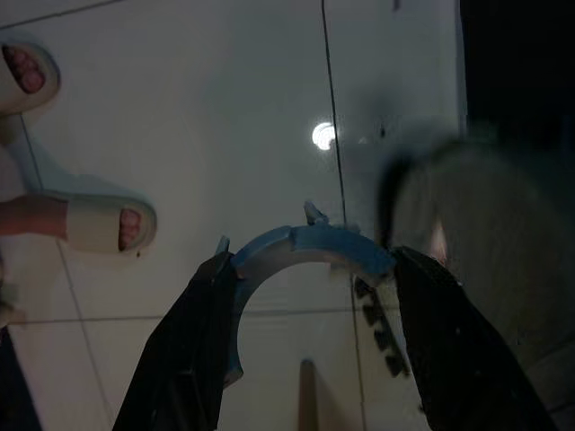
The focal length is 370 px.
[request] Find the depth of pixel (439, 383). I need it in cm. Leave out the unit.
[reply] 7.9
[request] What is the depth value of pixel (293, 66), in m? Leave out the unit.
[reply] 0.576
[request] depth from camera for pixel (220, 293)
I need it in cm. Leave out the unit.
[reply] 8.9
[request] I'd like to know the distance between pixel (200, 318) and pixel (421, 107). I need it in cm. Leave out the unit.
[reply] 54.6
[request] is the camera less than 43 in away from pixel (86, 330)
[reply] Yes
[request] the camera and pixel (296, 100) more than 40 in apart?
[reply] No
